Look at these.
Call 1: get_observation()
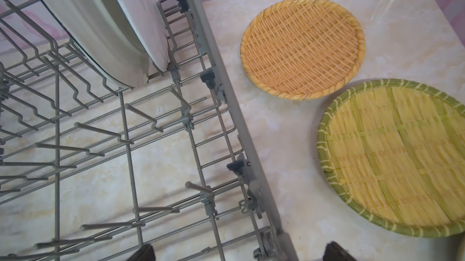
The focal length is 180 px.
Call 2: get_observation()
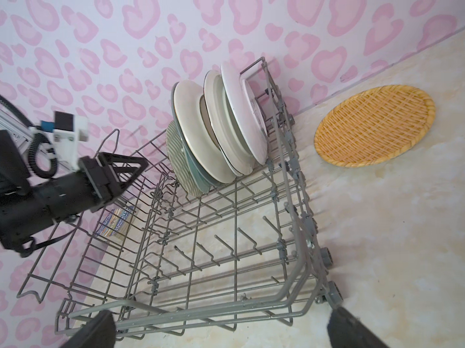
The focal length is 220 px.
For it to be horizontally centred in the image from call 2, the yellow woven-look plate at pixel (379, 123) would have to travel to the left.
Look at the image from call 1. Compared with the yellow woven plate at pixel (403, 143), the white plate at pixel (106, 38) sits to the left in the photo.
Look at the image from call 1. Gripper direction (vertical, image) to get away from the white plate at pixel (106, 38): down.
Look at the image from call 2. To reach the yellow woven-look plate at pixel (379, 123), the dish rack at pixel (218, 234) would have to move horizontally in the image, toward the right.
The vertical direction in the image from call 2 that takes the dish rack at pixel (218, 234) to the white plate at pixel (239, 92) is up.
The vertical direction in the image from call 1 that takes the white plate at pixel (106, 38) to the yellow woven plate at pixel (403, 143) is down.
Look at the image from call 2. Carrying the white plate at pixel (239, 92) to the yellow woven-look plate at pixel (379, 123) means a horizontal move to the right in the frame.
